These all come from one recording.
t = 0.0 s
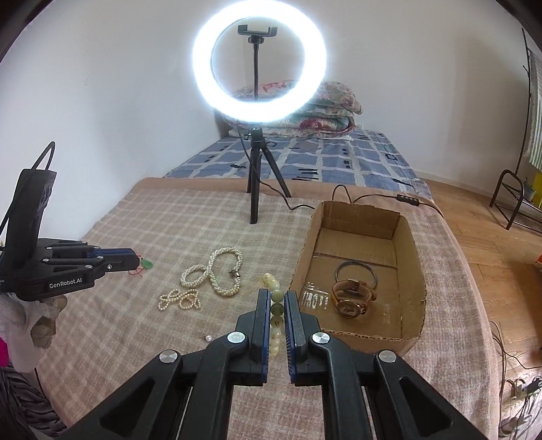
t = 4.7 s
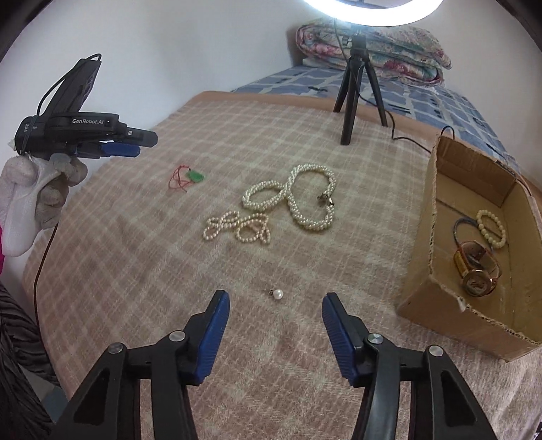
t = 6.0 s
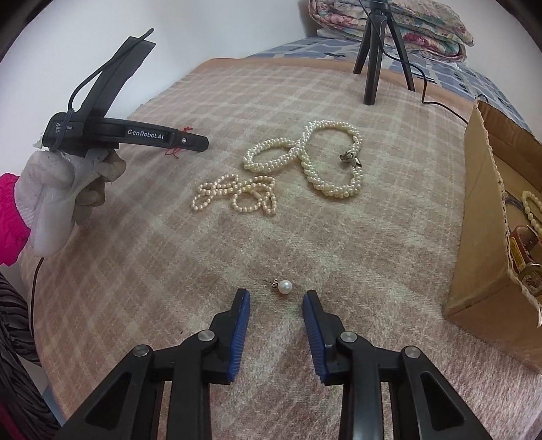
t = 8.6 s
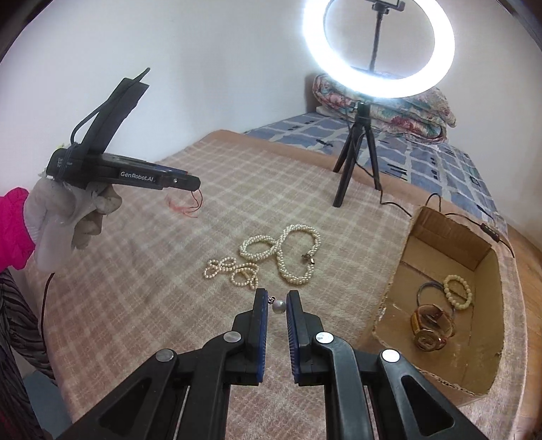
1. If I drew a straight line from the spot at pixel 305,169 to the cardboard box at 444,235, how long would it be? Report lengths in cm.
33.1
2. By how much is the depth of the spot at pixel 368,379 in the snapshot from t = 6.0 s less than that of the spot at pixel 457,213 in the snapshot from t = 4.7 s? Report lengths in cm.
15.6
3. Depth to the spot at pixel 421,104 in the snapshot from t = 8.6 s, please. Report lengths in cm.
71.9
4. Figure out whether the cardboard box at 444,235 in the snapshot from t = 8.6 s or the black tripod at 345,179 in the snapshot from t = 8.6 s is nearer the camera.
cardboard box
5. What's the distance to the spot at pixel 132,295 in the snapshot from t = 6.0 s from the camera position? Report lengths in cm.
14.0
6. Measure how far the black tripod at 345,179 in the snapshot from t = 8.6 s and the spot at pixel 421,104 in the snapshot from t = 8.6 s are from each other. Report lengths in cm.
78.7
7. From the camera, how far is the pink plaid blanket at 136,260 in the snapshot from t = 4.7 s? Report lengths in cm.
21.8
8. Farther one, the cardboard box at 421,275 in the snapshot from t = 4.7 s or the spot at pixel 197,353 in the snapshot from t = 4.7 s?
cardboard box at 421,275 in the snapshot from t = 4.7 s
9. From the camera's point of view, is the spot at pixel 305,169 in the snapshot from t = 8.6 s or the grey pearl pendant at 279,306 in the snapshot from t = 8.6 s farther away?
spot at pixel 305,169 in the snapshot from t = 8.6 s
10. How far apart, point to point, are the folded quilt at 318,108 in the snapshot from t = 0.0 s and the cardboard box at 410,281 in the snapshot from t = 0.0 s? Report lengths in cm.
99.5
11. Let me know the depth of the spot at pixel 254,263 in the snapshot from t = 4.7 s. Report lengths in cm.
20.0
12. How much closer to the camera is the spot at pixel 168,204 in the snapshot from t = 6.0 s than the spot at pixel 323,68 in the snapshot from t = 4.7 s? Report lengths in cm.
67.9
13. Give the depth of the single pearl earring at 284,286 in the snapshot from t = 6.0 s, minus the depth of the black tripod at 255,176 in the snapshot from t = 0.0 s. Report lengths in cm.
-33.6
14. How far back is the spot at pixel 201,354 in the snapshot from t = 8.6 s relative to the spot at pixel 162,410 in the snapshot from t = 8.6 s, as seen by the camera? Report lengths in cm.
2.3
